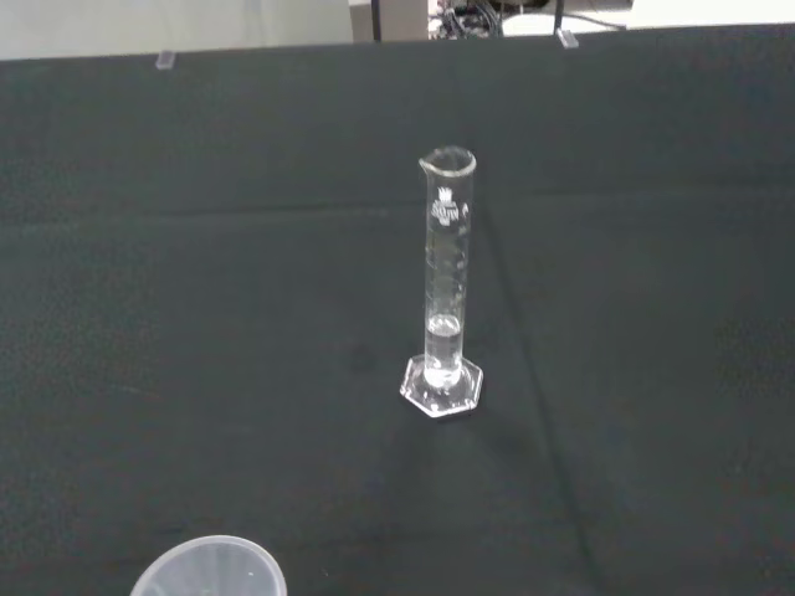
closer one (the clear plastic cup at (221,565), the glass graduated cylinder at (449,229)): clear plastic cup
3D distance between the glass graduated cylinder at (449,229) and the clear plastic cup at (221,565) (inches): 8.7
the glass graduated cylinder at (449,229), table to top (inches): 6.9
